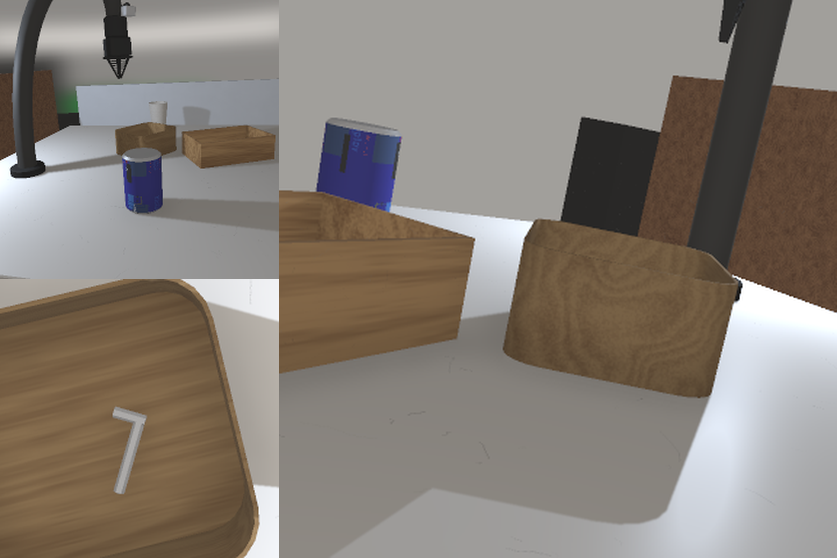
Determine the distance from the bin near (50, 447) to the spot at pixel (26, 315). In inches, please.
=> 3.1 in
distance from camera to the hex key near (130, 445) in inches?
=> 15.1 in
Find the distance between the spot at pixel (142, 373) and the camera. In inches, please.
=> 15.2 in
